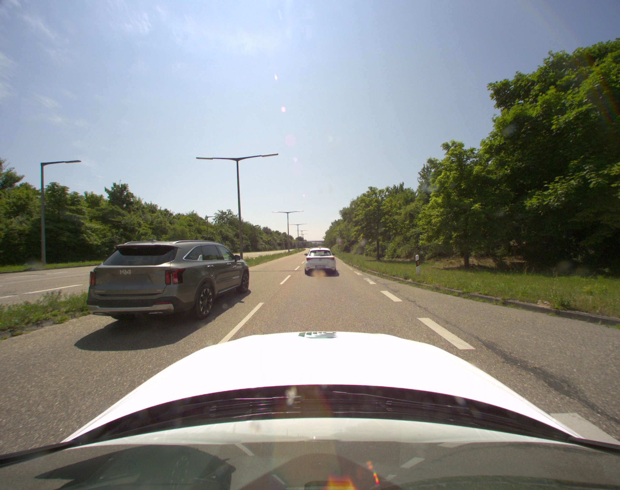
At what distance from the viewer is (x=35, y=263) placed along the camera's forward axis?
2224cm

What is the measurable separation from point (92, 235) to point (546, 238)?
4035 centimetres

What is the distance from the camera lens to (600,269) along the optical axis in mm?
10955

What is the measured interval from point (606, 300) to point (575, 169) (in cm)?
818

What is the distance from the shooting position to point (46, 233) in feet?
75.0

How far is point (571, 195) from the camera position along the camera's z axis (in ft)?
31.3

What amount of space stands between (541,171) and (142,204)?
50.7 meters

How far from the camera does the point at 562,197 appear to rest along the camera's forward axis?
9.52 metres

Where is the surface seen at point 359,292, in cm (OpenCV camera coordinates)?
(145, 157, 754)

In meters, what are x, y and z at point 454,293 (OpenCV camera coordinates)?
(4.17, 1.48, 6.91)

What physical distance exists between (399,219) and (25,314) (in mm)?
25383

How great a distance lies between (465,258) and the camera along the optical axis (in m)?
14.3

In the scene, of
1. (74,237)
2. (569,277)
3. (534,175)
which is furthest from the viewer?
(74,237)

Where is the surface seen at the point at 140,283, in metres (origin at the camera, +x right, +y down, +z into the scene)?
(-2.69, 0.61, 3.59)

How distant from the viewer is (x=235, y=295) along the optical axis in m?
7.02

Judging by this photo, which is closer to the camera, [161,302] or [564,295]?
[161,302]

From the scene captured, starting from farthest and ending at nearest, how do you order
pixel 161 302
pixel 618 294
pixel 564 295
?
pixel 618 294
pixel 564 295
pixel 161 302

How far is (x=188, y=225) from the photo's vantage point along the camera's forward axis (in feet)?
175

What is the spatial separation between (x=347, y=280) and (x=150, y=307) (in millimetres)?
7953

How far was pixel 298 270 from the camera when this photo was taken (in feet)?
48.5

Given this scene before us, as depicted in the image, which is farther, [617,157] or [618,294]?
[617,157]

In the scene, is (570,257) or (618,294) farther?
(570,257)

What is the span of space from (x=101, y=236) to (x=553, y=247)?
134 ft
